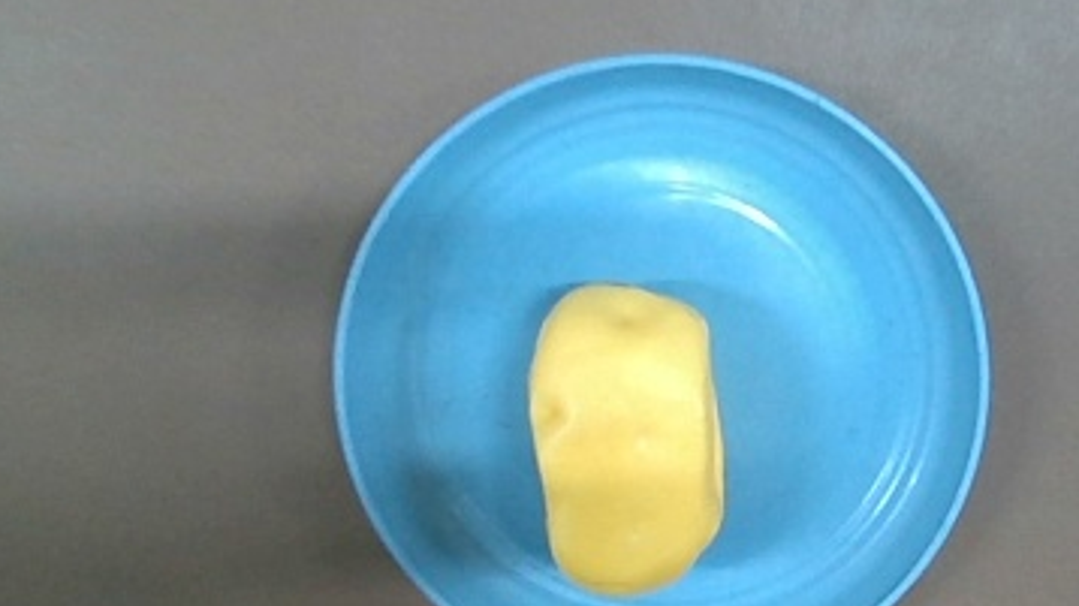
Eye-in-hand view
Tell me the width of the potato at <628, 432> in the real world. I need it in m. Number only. 0.053
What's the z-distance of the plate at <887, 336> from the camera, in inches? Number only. 14.2
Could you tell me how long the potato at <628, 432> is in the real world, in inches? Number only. 3.5
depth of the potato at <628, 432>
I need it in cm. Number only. 32.6
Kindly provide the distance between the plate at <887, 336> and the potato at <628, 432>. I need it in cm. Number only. 8.9
